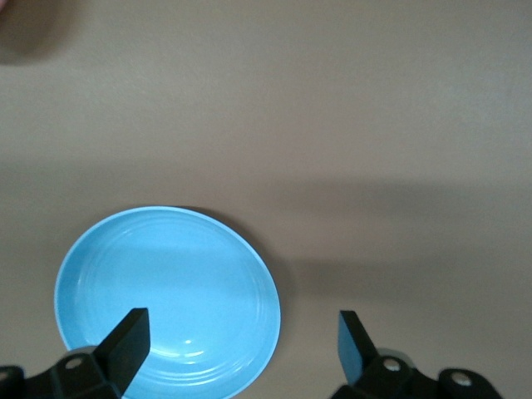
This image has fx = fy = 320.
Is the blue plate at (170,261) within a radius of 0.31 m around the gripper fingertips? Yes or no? yes
